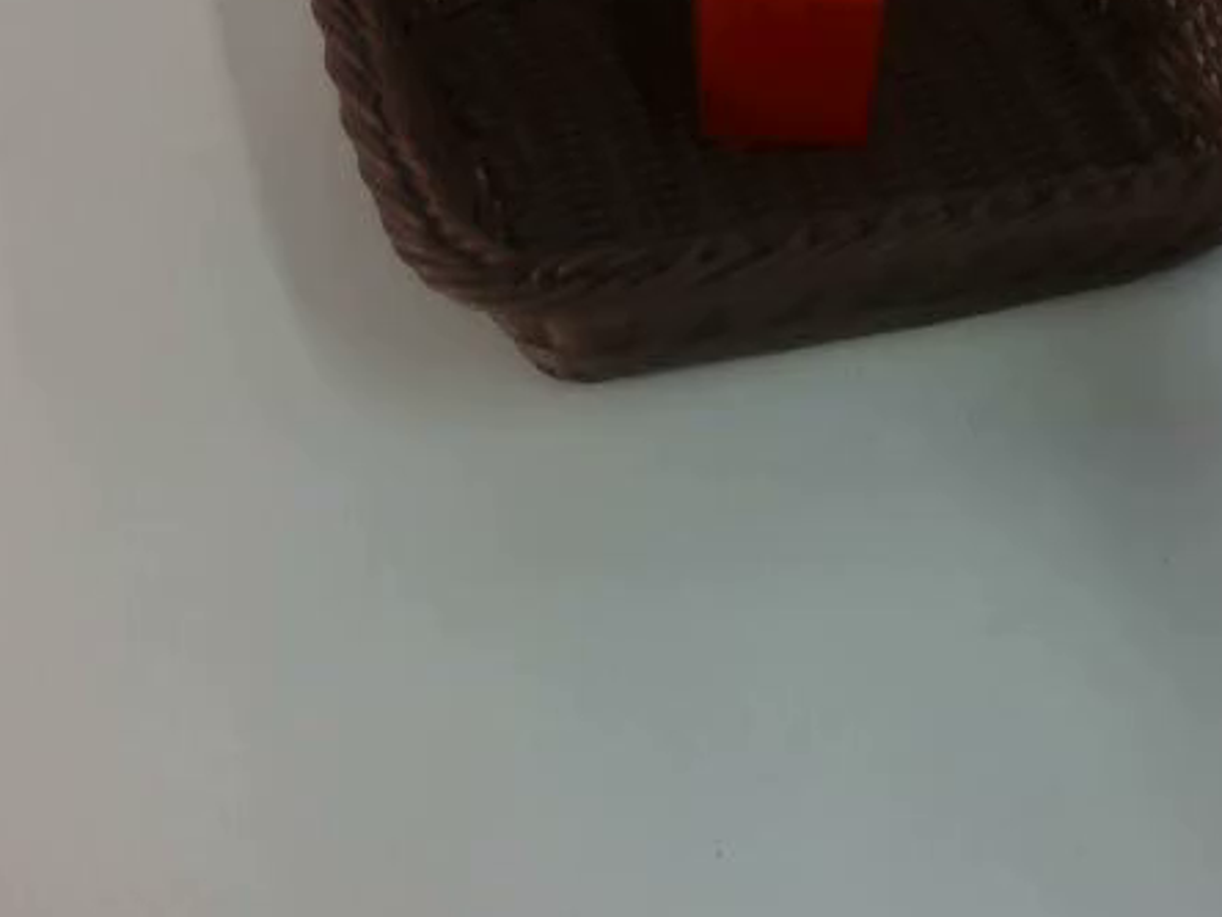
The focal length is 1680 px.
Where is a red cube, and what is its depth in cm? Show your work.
Location: (785, 48)
Edge pixels: (694, 53), (879, 53)
Size in pixels = 879 - 694 = 185 px
Real size ~ 5.2 cm
Distance from the camera = focal length * real size / size in pixels = 1680 * 5.2 / 185 = 47.2 cm
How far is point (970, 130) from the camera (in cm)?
53.1
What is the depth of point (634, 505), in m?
0.463
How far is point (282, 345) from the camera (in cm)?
47.3
